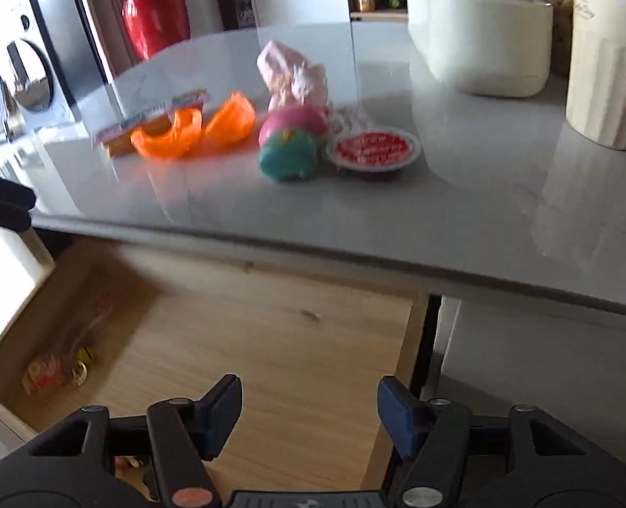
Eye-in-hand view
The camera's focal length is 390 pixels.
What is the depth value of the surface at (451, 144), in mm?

I'd estimate 261 millimetres.

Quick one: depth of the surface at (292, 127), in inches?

I'd say 9.2 inches.

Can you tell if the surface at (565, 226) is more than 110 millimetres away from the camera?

yep

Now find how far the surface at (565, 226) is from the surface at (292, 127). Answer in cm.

Close to 17.4 centimetres.

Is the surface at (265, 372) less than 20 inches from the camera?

yep

